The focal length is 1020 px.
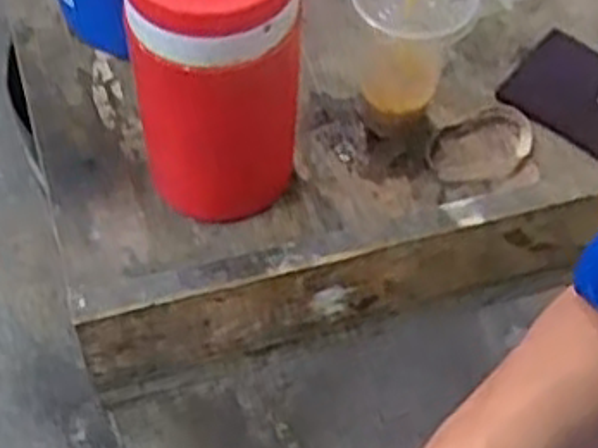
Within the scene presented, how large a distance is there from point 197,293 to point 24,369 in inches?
40.75

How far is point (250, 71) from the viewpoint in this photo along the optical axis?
66.4cm

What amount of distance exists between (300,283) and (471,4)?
0.780ft

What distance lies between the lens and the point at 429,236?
0.722 m

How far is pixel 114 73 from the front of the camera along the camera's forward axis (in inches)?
34.72

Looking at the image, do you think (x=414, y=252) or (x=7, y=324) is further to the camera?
(x=7, y=324)

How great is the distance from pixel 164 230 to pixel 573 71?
38.0 cm

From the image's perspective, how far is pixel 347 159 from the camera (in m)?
0.839

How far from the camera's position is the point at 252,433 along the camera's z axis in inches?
62.96

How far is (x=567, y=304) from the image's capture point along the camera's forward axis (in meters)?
0.464

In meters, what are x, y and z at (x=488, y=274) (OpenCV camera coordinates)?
(0.145, 0.039, 0.792)

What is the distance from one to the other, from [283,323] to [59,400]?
0.965 m

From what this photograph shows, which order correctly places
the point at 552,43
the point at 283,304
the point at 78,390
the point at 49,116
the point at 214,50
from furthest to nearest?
the point at 78,390 > the point at 552,43 > the point at 49,116 > the point at 283,304 > the point at 214,50

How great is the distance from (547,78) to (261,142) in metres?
0.287

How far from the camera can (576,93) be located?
87.7cm

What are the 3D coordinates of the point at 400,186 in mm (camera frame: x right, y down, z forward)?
(81, -30, 825)

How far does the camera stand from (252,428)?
1598 millimetres

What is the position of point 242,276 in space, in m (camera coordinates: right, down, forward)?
(-0.039, 0.036, 0.697)

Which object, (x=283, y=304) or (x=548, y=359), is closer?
(x=548, y=359)

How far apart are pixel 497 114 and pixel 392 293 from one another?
7.75 inches

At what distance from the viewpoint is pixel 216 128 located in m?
0.694

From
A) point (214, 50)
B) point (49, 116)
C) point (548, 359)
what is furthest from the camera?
point (49, 116)

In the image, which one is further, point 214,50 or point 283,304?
point 283,304
